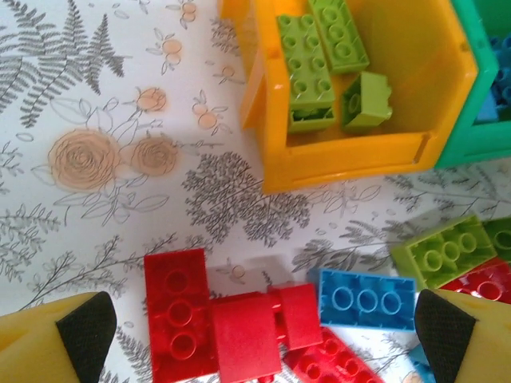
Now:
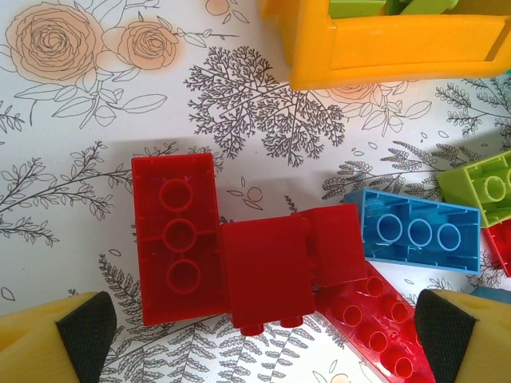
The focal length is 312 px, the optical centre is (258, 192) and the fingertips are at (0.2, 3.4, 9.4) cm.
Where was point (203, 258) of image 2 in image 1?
[197, 329]
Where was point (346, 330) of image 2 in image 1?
out of view
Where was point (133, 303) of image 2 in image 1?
[143, 365]
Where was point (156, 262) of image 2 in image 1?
[162, 335]
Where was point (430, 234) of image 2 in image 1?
[376, 301]
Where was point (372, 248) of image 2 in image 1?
[329, 315]
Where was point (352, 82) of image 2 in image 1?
[310, 186]
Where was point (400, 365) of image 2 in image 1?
out of view
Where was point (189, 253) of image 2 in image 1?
[187, 326]
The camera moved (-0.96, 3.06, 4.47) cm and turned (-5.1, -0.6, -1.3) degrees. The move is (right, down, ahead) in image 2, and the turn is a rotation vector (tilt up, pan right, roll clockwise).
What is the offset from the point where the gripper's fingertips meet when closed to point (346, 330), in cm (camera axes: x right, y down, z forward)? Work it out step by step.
Match in image 1: out of view, so can't triangulate
Depth by eye ≈ 13.3 cm
Right of the camera = (x − centre x) × depth ÷ focal length = (346 − 258) × 13.3 ÷ 312 = 3.8 cm
Down from the camera = (y − centre y) × depth ÷ focal length = (330 − 192) × 13.3 ÷ 312 = 5.9 cm
From the fingertips = (right, down, depth) − fingertips = (3.8, 5.9, 13.3) − (0.2, 3.4, 9.4) = (3.6, 2.5, 3.9) cm
Would closing now pinch that exact spot? no
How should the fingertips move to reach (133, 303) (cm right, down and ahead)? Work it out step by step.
Match in image 1: (143, 365)
Lens distortion: small, but there's too little parallax to triangulate reliably
Depth by eye ≈ 13.4 cm
Right of the camera = (x − centre x) × depth ÷ focal length = (133 − 258) × 13.4 ÷ 312 = -5.4 cm
Down from the camera = (y − centre y) × depth ÷ focal length = (303 − 192) × 13.4 ÷ 312 = 4.8 cm
From the fingertips = (right, down, depth) − fingertips = (-5.4, 4.8, 13.4) − (0.2, 3.4, 9.4) = (-5.6, 1.4, 4.0) cm
Would closing now pinch that exact spot? no
